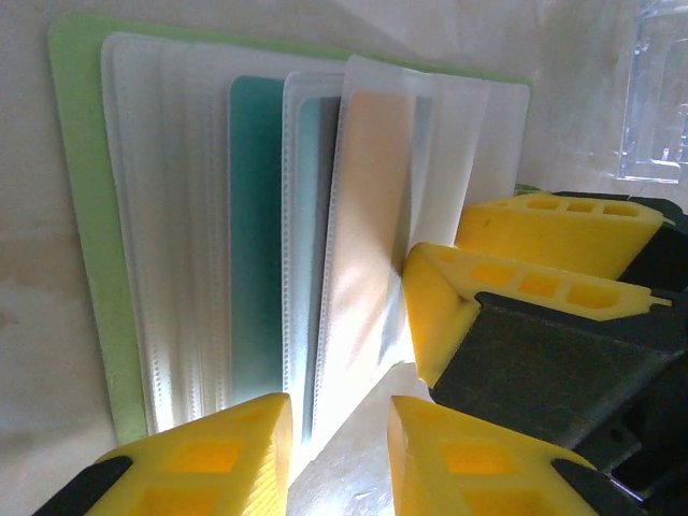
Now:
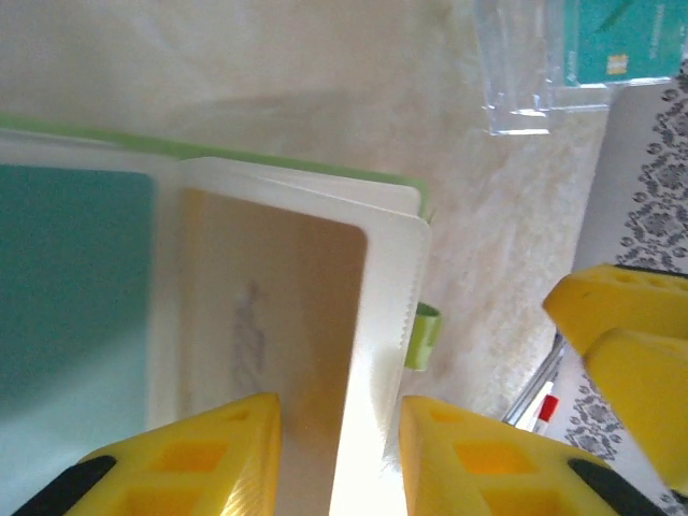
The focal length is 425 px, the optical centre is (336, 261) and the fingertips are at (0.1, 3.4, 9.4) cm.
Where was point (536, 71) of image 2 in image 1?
[666, 127]
